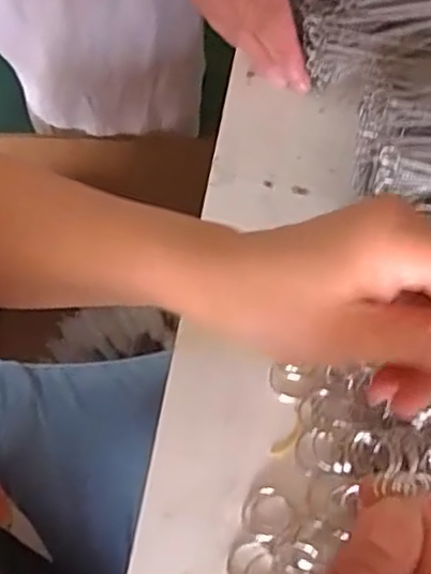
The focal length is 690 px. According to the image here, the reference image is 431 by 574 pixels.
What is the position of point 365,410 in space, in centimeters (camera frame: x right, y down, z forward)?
(8.0, 6.6, 37.4)

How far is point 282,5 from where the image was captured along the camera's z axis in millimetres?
415

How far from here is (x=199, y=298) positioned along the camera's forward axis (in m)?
0.268

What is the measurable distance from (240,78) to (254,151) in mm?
63

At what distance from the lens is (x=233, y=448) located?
1.239 feet

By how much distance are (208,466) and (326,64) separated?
0.260 meters

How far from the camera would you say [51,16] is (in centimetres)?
58.0

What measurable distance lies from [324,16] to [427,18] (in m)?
0.066

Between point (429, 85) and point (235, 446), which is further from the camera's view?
point (429, 85)

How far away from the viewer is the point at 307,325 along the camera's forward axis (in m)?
0.247

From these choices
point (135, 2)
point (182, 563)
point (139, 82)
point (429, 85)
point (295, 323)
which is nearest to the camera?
point (295, 323)

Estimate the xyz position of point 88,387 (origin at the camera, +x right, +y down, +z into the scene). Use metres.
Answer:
(-0.081, 0.064, 0.449)

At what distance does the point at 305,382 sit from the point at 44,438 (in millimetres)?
165

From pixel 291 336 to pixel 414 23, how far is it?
0.929ft

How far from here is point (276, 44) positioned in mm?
437

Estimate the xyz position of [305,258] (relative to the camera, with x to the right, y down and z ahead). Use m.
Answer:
(0.031, -0.010, 0.242)

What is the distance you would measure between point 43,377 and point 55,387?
0.058ft

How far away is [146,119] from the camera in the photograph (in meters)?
0.736

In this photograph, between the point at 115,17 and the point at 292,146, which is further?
the point at 115,17

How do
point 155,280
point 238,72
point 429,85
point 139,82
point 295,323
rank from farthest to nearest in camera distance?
point 139,82 → point 238,72 → point 429,85 → point 155,280 → point 295,323

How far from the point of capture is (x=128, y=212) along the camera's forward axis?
0.304m

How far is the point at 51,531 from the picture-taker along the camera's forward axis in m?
0.412
